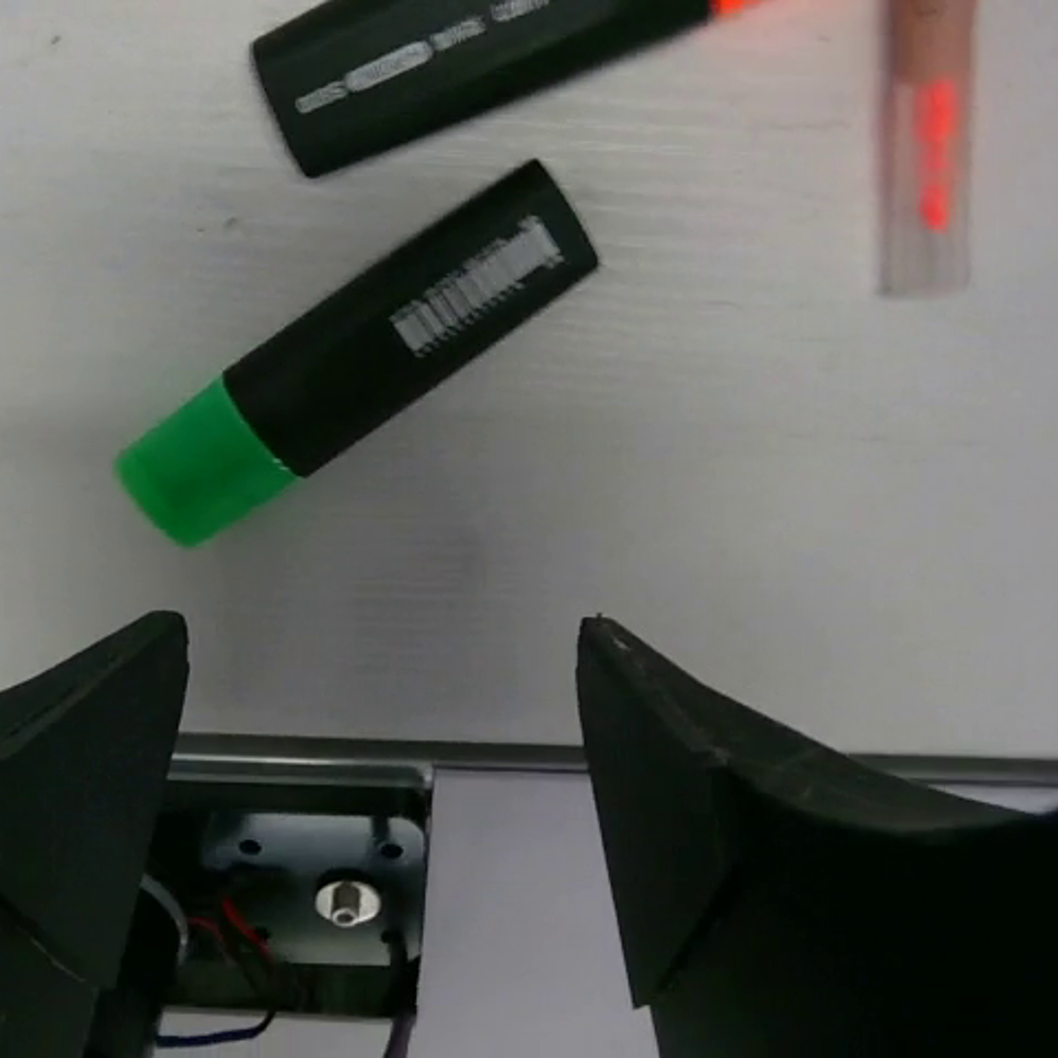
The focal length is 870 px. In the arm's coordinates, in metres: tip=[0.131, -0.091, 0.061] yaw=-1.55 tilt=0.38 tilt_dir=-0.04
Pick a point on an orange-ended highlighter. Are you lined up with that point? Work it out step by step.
Orange-ended highlighter: at (933, 188)
Going straight down, the gripper lands at: (381, 497)
Error right in the picture ≈ 0.101 m
Error up in the picture ≈ 0.068 m
Picture right, in the arm's axes = (cos(yaw), sin(yaw)) = (cos(-1.55), sin(-1.55)) = (0.021, -1.000)
Picture up, in the arm's axes = (-sin(yaw), cos(yaw)) = (1.000, 0.021)
Move = error right × picture right + error up × picture up = 0.101 × (0.021, -1.000) + 0.068 × (1.000, 0.021) = (0.070, -0.100) m
Goal = tip + move = (0.131, -0.091) + (0.070, -0.100) = (0.201, -0.191) m
Distance to move = √(0.070² + (-0.100)²) = 0.122 m
Lined up (within 0.02 m)? 0.122 ≥ 0.02, so no
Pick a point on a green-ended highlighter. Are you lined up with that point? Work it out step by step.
Green-ended highlighter: at (510, 252)
Going straight down, the gripper lands at: (381, 497)
Error right in the picture ≈ 0.025 m
Error up in the picture ≈ 0.056 m
Picture right, in the arm's axes = (cos(yaw), sin(yaw)) = (cos(-1.55), sin(-1.55)) = (0.021, -1.000)
Picture up, in the arm's axes = (-sin(yaw), cos(yaw)) = (1.000, 0.021)
Move = error right × picture right + error up × picture up = 0.025 × (0.021, -1.000) + 0.056 × (1.000, 0.021) = (0.057, -0.024) m
Goal = tip + move = (0.131, -0.091) + (0.057, -0.024) = (0.188, -0.115) m
Distance to move = √(0.057² + (-0.024)²) = 0.062 m
Lined up (within 0.02 m)? 0.062 ≥ 0.02, so no
